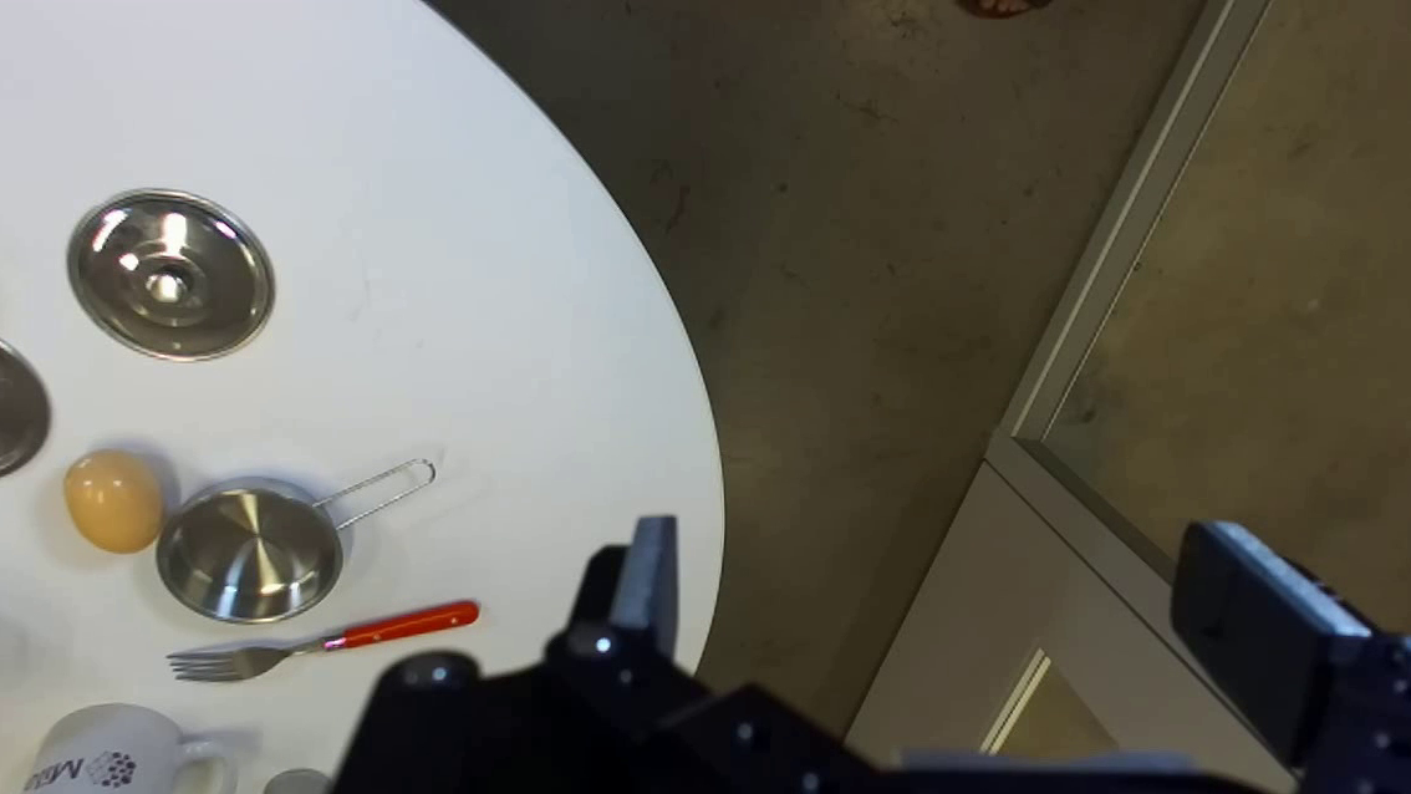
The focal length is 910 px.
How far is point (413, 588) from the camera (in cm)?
57.6
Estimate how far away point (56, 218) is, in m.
0.44
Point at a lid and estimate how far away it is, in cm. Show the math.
Position in the image: (172, 281)
Opposite edges: (134, 347), (207, 200)
Apparent size = √((207 − 134)² + (347 − 200)²) = 164 px
True size ≈ 8.8 cm
Distance = focal length × true size ÷ apparent size = 910 × 8.8 ÷ 164 = 48.8 cm
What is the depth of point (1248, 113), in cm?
130.1
